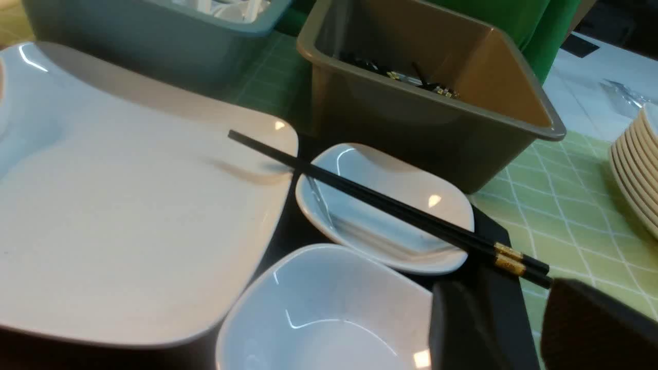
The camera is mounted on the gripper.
Would you say the surface at 119,195 or the surface at 79,71 is farther from the camera?

The surface at 79,71

Answer this for the image: the small dish @ 404,186 closer to the camera than the surface at 393,212?

Nope

Camera-wise, the surface at 328,120 or the surface at 148,269, which is closer?

The surface at 148,269

Let me know the depth of the surface at 591,126.

0.696 metres

How far is the small dish @ 404,186 from the surface at 591,126?

0.463 metres

How far is it from the surface at 393,212 over to the surface at 119,195?

0.181 metres

Estimate, in the real 3D scene, the distance from the surface at 148,269 to the surface at 79,71.

0.206 metres

Next, the distance between the surface at 519,143 and the surface at 328,120.

0.158 metres

